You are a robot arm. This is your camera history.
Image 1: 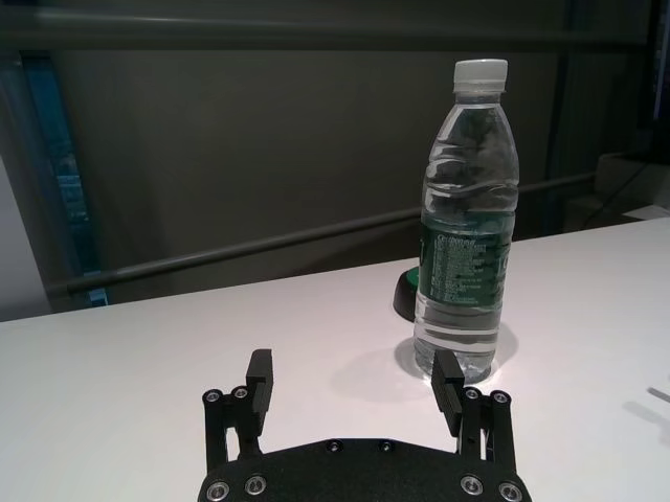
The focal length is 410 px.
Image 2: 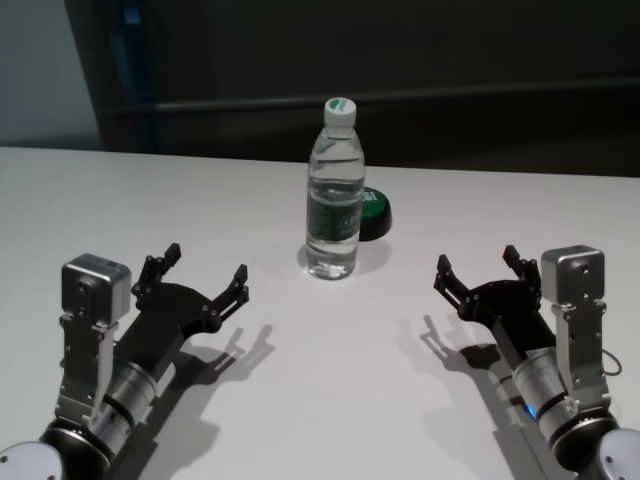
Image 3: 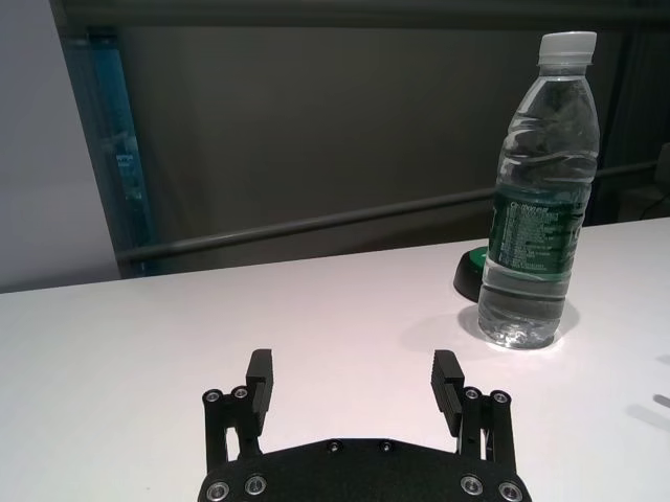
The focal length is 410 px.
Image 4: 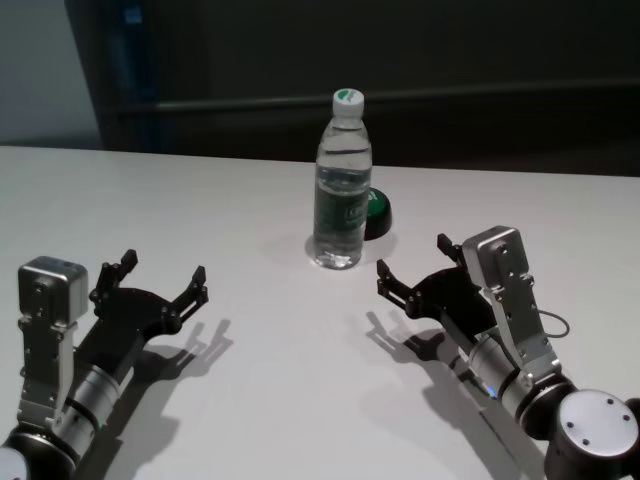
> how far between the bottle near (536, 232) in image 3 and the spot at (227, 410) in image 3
distance from the bottle near (536, 232) in image 3 to the spot at (227, 410) in image 3 is roughly 233 millimetres
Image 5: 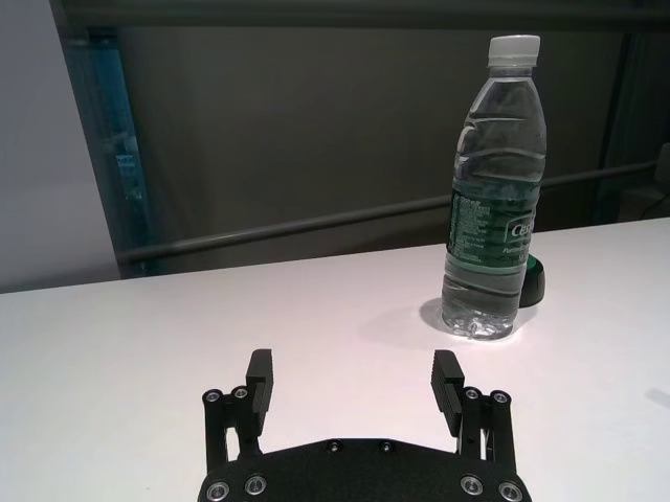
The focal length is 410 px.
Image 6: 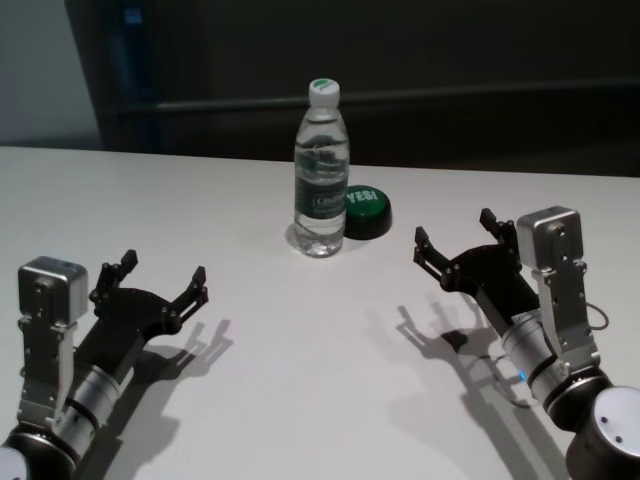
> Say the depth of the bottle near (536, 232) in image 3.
By my estimate, the bottle near (536, 232) in image 3 is 276 millimetres from the camera.
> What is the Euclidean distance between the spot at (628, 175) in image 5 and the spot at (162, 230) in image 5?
Taking depth into account, the spot at (628, 175) in image 5 and the spot at (162, 230) in image 5 are 1131 millimetres apart.
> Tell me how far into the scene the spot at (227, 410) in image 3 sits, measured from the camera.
The z-distance from the camera to the spot at (227, 410) in image 3 is 133 millimetres.
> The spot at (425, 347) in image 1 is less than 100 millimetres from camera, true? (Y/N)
N
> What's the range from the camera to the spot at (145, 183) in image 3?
The spot at (145, 183) in image 3 has a depth from the camera of 789 millimetres.
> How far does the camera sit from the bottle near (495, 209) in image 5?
In camera coordinates, the bottle near (495, 209) in image 5 has a depth of 290 millimetres.
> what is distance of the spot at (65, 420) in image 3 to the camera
By my estimate, the spot at (65, 420) in image 3 is 264 millimetres from the camera.
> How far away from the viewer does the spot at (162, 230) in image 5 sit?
From where the picture was taken, the spot at (162, 230) in image 5 is about 832 millimetres away.
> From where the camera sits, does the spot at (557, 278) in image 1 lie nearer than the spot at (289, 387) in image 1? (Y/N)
N
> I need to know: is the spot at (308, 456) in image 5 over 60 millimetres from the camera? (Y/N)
Y
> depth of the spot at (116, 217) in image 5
Seen from the camera, the spot at (116, 217) in image 5 lies at a depth of 543 millimetres.
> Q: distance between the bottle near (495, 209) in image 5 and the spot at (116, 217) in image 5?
The distance of the bottle near (495, 209) in image 5 from the spot at (116, 217) in image 5 is about 476 millimetres.
